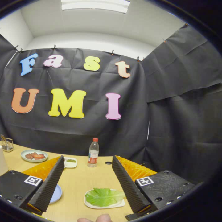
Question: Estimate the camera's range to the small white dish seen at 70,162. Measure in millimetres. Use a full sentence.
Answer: The z-distance from the camera to the small white dish seen at 70,162 is 543 millimetres.

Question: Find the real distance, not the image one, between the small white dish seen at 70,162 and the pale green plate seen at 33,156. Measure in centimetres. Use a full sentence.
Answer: The distance of the small white dish seen at 70,162 from the pale green plate seen at 33,156 is about 27.6 centimetres.

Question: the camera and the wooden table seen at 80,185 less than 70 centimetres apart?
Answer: yes

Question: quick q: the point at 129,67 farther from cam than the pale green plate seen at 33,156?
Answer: yes

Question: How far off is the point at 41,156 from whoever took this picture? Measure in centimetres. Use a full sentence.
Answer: Relative to the camera, the point at 41,156 sits at a depth of 49.7 centimetres.

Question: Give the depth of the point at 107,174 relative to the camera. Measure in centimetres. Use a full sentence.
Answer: The point at 107,174 sits 47.1 centimetres from the camera.

